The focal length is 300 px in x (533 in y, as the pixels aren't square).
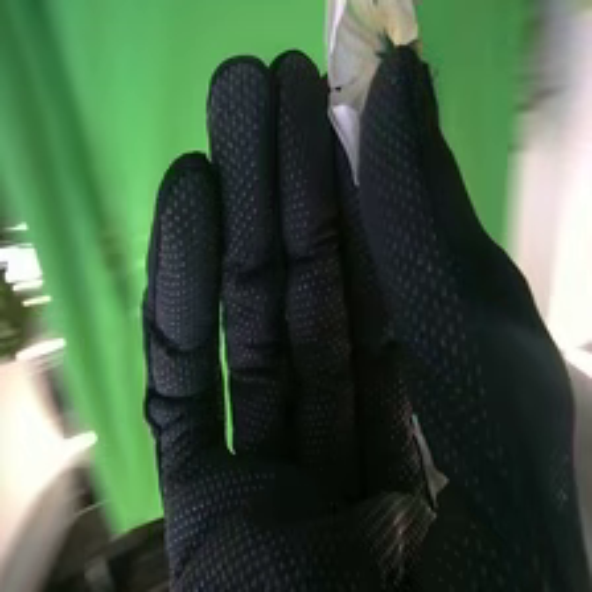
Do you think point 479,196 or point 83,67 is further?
point 479,196

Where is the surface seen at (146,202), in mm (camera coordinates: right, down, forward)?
(-561, -191, 1095)

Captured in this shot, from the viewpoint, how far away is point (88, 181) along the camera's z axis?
103.5 cm

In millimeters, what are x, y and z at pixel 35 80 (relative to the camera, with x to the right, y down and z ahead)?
(-838, -383, 944)

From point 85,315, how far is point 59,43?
20.53 inches

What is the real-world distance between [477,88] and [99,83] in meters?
1.442

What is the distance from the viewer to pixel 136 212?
3.589ft

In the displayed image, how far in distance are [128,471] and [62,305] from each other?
0.462 m

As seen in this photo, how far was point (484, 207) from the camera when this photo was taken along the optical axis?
1352 mm

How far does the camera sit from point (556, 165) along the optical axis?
179.6 cm

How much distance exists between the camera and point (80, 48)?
3.161ft

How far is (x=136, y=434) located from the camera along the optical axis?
4.062 ft

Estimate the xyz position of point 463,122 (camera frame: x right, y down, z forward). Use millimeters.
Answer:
(716, -418, 1288)

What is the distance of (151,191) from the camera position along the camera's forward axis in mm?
1092

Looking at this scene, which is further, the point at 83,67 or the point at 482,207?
the point at 482,207

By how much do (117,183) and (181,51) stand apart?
0.349 metres

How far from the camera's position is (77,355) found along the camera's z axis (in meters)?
1.116

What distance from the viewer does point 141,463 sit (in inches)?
49.98

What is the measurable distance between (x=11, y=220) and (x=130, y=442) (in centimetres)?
60.2

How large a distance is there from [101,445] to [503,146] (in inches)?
71.73
